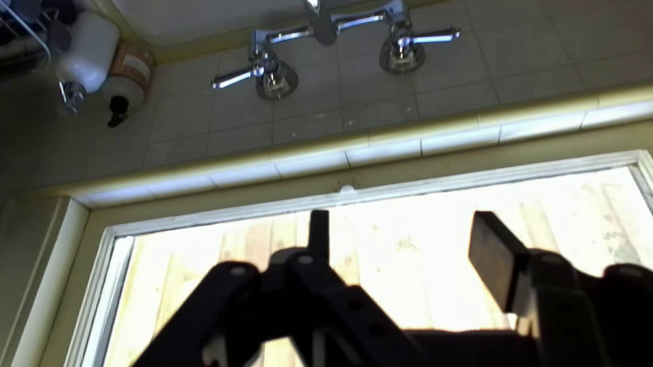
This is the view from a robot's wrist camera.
Q1. Tell me how far into the scene the faucet near [322, 31] sits, measured from the camera.
A1. about 64.0 centimeters

Q2. How far from the camera would you say pixel [215, 178] is?
A2. about 65.4 centimeters

Q3. Estimate depth: pixel [62, 362].
A3. about 59.9 centimeters

Q4. Tell which is farther away: pixel [222, 36] or pixel [499, 62].
A4. pixel [222, 36]

Q5. Tell me the distance from the camera to pixel [551, 78].
A5. about 58.4 centimeters

Q6. How far is the faucet near [322, 31] away from pixel [222, 36]?
A6. about 22.9 centimeters

Q7. Depth reading at pixel [292, 129]?
A7. about 64.2 centimeters

